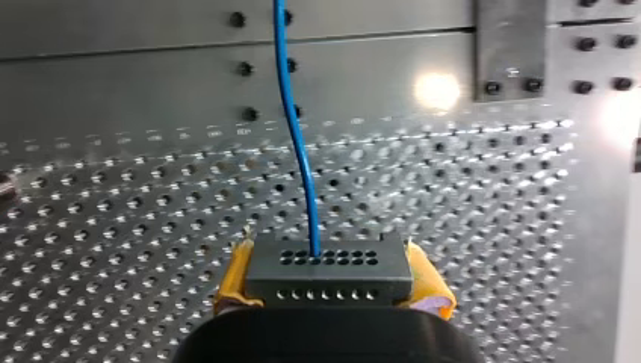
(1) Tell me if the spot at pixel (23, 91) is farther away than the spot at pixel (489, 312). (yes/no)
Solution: No.
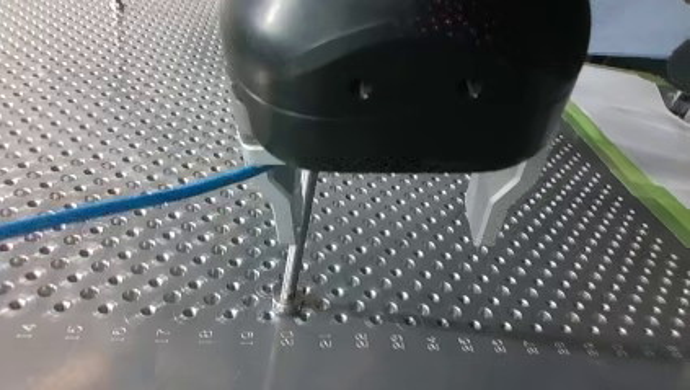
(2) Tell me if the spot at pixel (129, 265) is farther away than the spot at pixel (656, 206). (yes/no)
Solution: No.
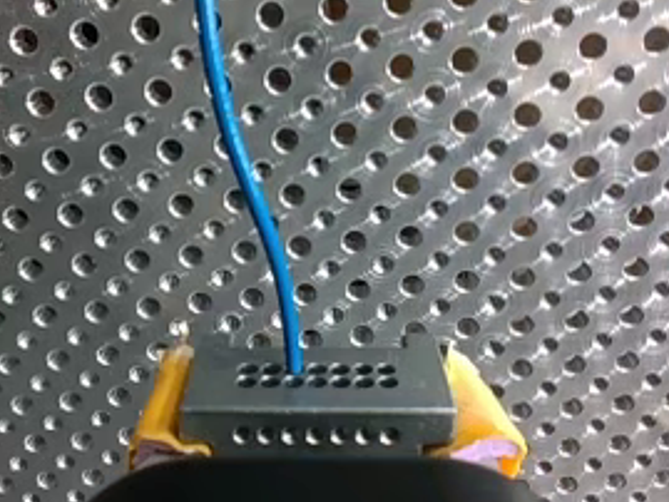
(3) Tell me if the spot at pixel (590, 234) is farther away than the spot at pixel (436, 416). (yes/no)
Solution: Yes.
